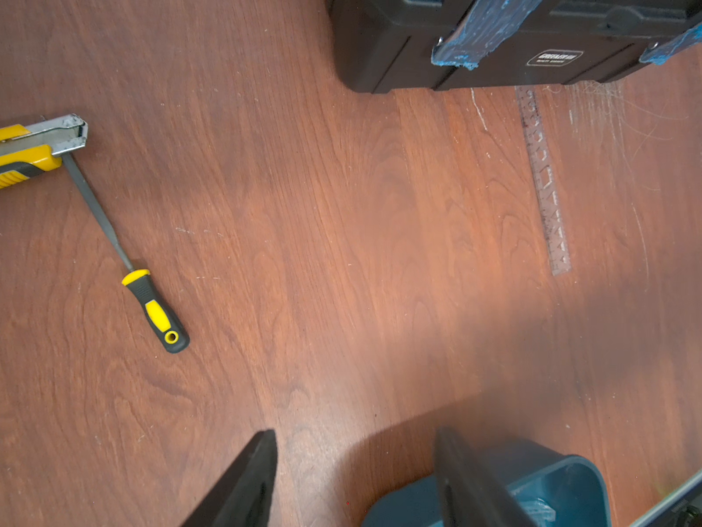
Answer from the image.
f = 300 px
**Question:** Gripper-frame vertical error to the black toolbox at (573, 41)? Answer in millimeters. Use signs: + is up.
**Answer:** 137

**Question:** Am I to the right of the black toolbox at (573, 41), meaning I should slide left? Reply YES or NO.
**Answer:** NO.

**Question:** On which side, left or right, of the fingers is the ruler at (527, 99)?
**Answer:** right

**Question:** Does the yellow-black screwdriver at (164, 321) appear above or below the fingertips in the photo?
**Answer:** Above.

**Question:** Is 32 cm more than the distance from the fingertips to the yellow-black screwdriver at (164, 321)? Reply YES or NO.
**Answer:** YES.

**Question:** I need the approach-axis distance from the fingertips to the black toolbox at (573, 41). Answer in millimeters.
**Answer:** 251

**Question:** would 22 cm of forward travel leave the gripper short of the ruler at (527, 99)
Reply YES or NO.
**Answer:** YES.

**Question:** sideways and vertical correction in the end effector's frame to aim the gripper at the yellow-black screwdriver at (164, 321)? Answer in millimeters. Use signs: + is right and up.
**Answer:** -141, -40

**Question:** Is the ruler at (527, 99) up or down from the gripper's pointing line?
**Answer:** up

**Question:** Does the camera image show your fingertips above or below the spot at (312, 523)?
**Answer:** Above.

